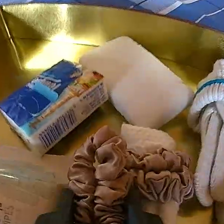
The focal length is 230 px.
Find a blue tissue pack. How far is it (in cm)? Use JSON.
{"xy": [55, 105], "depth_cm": 15.8}
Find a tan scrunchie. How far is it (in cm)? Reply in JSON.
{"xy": [103, 178], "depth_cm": 11.5}
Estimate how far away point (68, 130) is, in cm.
17.0
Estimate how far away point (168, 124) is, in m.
0.184
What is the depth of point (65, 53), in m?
0.236
